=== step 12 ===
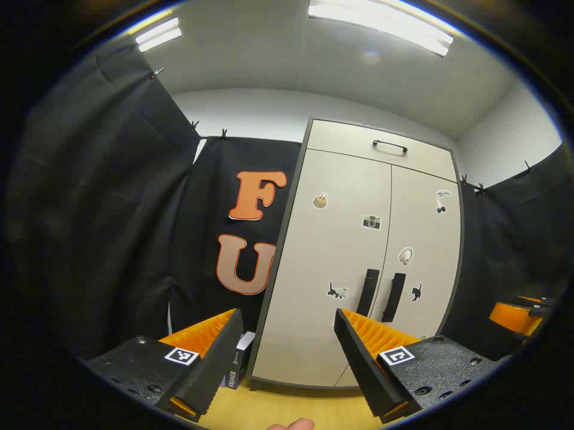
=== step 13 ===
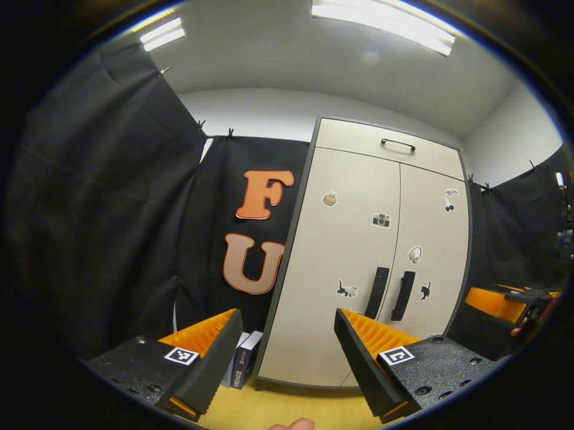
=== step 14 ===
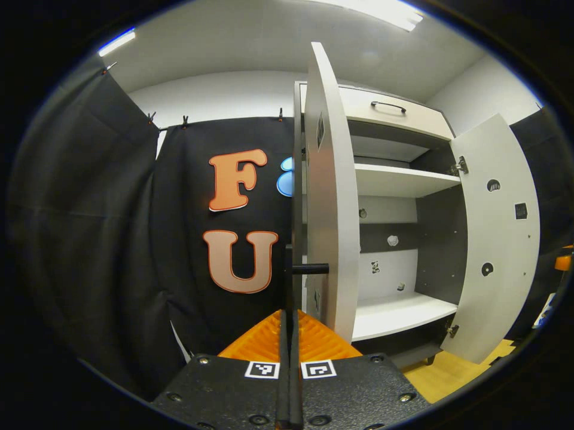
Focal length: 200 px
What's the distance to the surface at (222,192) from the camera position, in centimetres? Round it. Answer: The surface at (222,192) sits about 37 centimeters away.
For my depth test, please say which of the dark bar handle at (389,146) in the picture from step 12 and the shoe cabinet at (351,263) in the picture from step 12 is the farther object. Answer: It would be the dark bar handle.
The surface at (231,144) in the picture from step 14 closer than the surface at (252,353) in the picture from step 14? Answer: No
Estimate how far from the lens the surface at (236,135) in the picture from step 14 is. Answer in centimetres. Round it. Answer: Somewhere near 38 centimeters.
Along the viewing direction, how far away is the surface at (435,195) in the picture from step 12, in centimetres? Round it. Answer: Roughly 45 centimeters.
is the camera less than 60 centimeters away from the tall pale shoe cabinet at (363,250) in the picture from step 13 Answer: Yes
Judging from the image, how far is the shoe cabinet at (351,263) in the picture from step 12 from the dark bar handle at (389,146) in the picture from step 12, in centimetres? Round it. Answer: Estimated: 44 centimeters.
